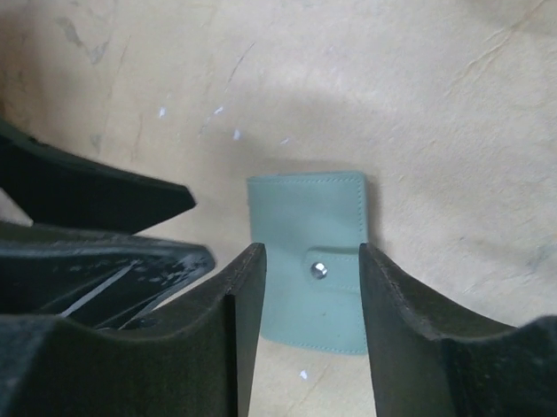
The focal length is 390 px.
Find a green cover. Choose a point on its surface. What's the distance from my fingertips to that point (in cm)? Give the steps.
Where the fingertips would meet: pixel (311, 250), depth ≈ 15.0 cm
Green cover: pixel (307, 206), depth ≈ 22.2 cm
Ahead = object depth - fingertip depth = 22.2 - 15.0 = 7.2 cm
Right of the fingertips ≈ -0.3 cm
Down from the fingertips ≈ -1.8 cm
Total distance = sqrt(ahead^2 + right^2 + down^2) = sqrt(7.2^2 + (-0.3)^2 + (-1.8)^2) = 7.4 cm
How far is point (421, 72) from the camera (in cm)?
19.2
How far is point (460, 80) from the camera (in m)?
0.184
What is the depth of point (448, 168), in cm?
19.3
